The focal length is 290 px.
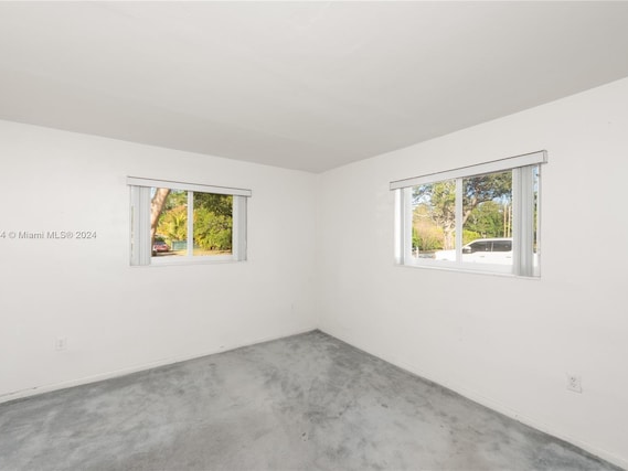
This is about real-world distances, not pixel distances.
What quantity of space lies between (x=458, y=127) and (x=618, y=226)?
4.32 ft

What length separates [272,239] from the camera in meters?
3.94

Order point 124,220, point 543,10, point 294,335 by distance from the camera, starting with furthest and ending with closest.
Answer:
point 294,335 → point 124,220 → point 543,10

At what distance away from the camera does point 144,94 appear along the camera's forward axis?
193 centimetres

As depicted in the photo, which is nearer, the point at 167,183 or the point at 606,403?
the point at 606,403

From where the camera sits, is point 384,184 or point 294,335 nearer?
point 384,184

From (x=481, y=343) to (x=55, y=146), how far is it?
4.14 metres

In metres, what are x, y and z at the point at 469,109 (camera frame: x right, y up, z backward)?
(1.18, 0.96, -2.22)

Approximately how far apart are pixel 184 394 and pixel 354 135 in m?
2.81

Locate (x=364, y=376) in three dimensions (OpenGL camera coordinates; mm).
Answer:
(504, -1409, -2889)

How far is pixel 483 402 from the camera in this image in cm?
243

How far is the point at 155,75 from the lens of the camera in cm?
171

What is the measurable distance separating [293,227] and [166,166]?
1.79 meters

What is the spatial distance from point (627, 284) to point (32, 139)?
4.57m

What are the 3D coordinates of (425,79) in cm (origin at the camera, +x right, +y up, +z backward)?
(69, 97, -181)

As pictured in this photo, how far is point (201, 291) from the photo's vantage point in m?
3.36

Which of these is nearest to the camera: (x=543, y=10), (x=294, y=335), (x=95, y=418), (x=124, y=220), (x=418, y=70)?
(x=543, y=10)

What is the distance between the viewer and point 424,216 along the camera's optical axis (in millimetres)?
3120

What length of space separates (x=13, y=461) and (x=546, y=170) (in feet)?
13.1

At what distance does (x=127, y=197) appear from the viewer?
2887 mm

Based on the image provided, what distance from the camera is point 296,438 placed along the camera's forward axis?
6.55 feet

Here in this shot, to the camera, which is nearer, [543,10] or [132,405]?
[543,10]

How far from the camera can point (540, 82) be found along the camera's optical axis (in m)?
1.83
